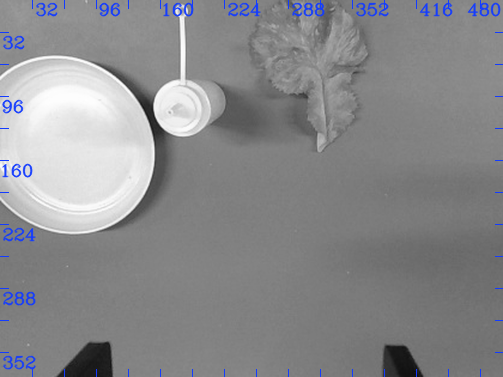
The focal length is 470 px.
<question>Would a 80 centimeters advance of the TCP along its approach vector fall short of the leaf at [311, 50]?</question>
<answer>No.</answer>
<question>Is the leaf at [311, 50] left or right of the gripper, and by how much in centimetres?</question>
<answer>Right by 4.6 centimeters.</answer>
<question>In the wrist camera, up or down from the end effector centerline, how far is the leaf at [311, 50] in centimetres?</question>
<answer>Up by 16.6 centimeters.</answer>
